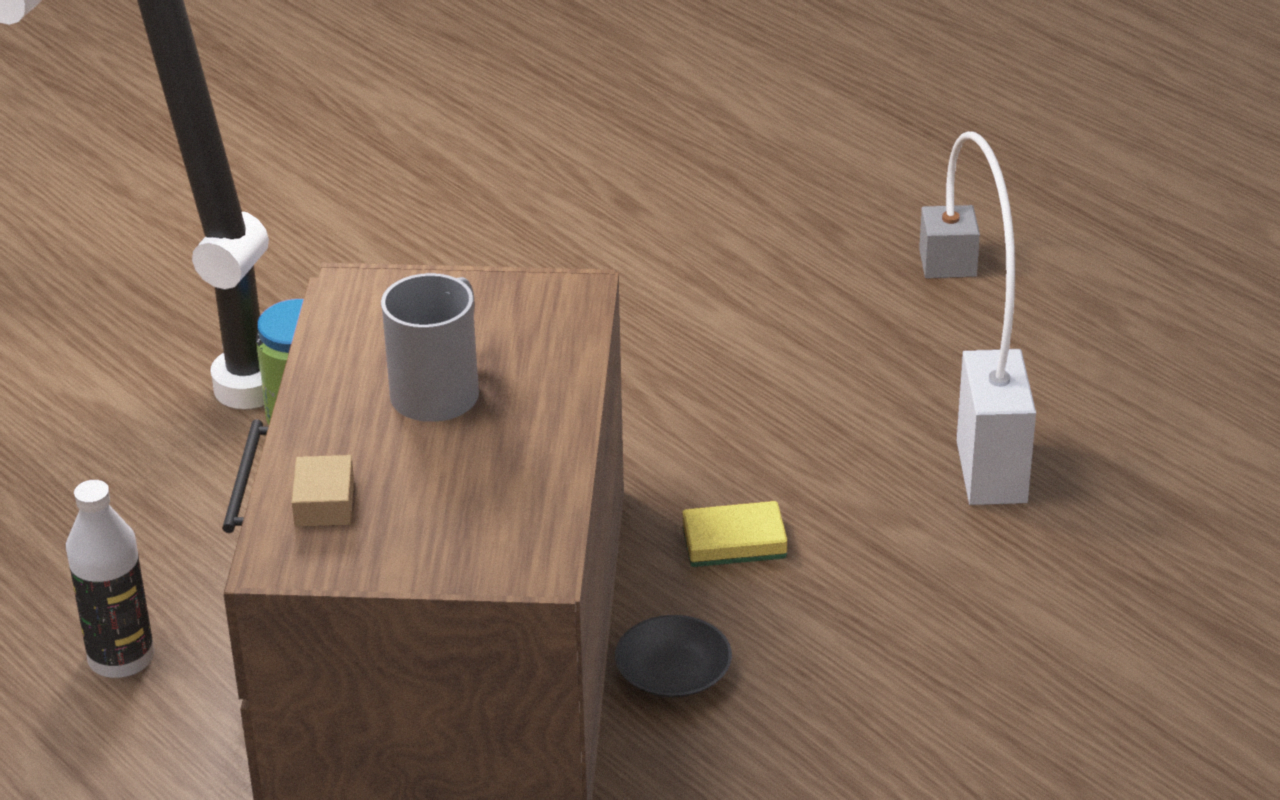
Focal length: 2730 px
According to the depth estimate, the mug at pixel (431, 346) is 236 cm from the camera.
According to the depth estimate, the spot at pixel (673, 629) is 257 cm from the camera.
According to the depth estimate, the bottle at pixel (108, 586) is 248 cm from the camera.
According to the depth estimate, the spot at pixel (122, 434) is 284 cm from the camera.
